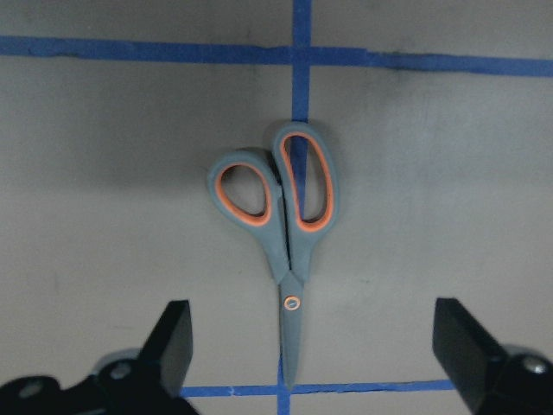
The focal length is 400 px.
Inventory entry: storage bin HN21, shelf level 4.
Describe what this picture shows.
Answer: A closed pair of gray scissors with orange-lined handles lies on a gray surface marked with blue tape, with dark gripper fingers at the lower corners.
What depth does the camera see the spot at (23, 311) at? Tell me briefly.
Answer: 279 mm, roughly.
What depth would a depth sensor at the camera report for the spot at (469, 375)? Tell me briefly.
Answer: It's roughly 115 mm from the lens.
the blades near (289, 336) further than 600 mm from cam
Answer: no
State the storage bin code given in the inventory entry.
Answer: HN21
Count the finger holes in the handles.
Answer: Two finger holes
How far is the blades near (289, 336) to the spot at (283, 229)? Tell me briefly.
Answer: approx 89 mm
